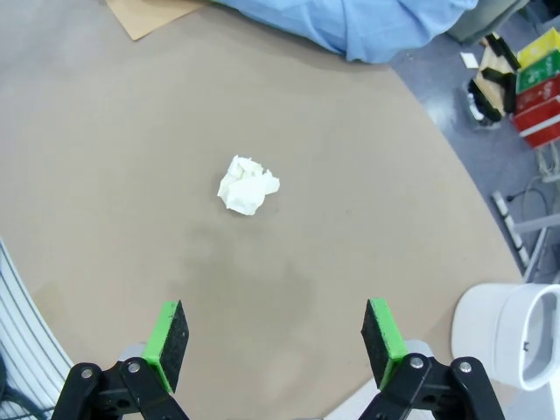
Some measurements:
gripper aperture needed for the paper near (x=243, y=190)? approx. 5.1 centimeters
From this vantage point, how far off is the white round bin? approx. 29.0 centimeters
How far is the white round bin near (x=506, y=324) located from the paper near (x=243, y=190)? approx. 34.5 centimeters
